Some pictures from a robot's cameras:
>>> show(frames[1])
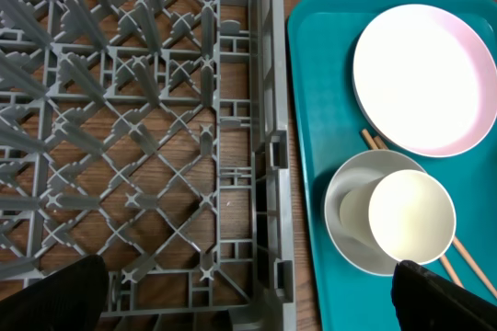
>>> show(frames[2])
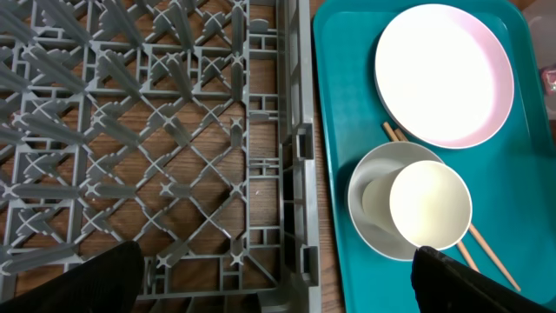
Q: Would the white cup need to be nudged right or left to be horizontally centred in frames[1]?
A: left
